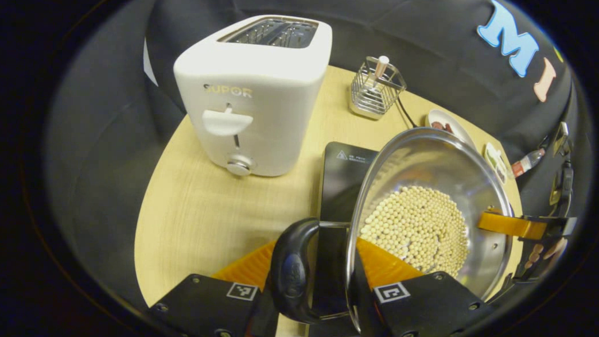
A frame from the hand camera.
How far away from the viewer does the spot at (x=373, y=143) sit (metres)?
approximately 0.299 m
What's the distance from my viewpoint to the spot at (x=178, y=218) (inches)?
approximately 7.4 in
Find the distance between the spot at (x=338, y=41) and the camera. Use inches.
approximately 13.0 in
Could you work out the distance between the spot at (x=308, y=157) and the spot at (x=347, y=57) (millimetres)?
approximately 333 mm
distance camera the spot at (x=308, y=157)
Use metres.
approximately 0.269 m
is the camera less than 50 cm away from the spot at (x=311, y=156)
yes
